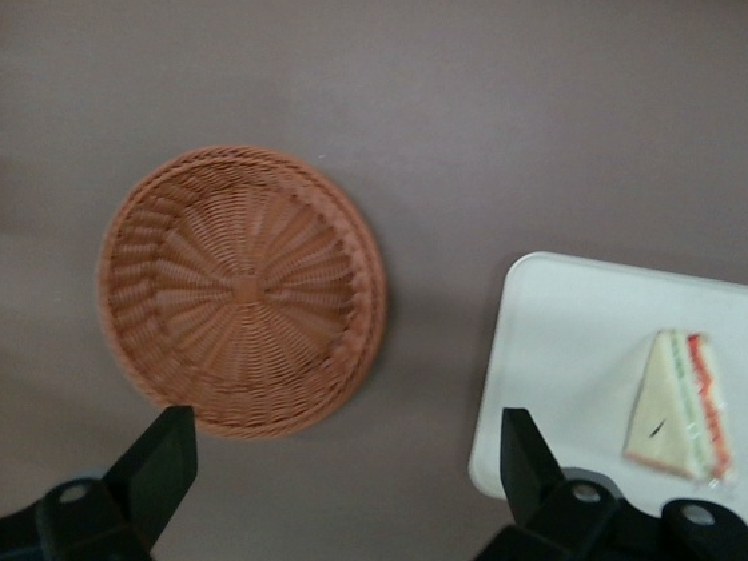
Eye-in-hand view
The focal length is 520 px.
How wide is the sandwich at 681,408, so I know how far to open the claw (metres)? 0.08
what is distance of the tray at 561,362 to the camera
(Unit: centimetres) 54
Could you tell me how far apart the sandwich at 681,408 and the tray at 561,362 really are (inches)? 5
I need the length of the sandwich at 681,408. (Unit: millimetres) 144
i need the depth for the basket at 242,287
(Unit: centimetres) 55
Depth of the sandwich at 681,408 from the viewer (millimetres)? 533
